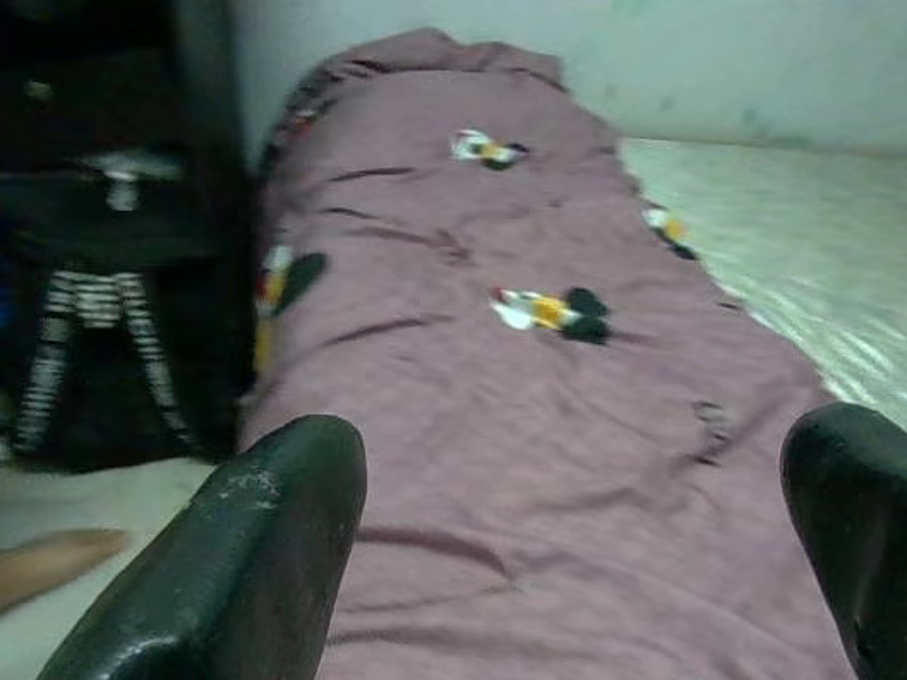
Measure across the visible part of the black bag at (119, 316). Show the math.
Actual size ~ 38.5 cm
Opposite edges: (104, 175), (136, 461)
Size in the image = sqrt((136 - 104)**2 + (461 - 175)**2) = 288 px
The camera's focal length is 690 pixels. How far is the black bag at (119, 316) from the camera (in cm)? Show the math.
Depth = focal length * actual size / size in the image = 690 * 38.5 / 288 = 92.2 cm
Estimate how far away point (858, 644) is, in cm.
8.3
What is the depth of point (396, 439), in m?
0.513
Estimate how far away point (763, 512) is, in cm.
49.1
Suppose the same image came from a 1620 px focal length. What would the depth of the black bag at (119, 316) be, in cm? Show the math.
Depth = focal length * actual size / size in the image = 1620 * 38.5 / 288 = 216.6 cm
